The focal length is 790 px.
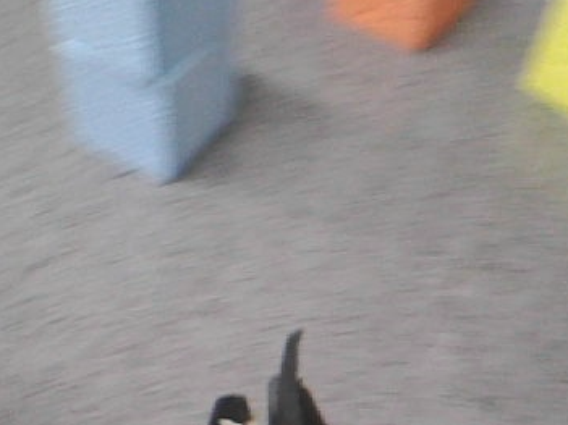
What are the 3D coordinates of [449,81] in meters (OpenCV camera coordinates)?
(0.090, -0.072, 0.445)

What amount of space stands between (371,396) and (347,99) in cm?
18.1

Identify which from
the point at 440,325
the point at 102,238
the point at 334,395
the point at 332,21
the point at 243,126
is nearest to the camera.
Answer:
the point at 334,395

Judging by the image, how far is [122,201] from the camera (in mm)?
376

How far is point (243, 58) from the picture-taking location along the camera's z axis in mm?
454

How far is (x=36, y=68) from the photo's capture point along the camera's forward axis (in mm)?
441

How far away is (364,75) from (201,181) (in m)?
0.121

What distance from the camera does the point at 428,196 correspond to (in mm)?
385

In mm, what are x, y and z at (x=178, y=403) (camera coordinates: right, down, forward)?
(-41, 74, 304)

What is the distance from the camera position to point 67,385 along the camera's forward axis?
1.008 ft

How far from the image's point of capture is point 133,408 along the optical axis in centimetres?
30.2

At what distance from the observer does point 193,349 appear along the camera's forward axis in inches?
12.63

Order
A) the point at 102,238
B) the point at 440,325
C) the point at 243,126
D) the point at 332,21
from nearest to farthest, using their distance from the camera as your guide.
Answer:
1. the point at 440,325
2. the point at 102,238
3. the point at 243,126
4. the point at 332,21

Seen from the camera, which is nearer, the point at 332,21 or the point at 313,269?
the point at 313,269

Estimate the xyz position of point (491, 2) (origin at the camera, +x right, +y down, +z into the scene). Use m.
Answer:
(0.126, -0.128, 0.498)

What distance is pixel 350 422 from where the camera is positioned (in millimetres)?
302

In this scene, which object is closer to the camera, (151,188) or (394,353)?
(394,353)

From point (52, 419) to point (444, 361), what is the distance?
155mm

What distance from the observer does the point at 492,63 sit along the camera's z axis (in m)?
0.457

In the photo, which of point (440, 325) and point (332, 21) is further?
point (332, 21)

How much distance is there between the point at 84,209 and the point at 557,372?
0.715 ft

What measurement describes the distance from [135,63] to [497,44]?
23.0cm

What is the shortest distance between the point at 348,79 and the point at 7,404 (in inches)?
9.80
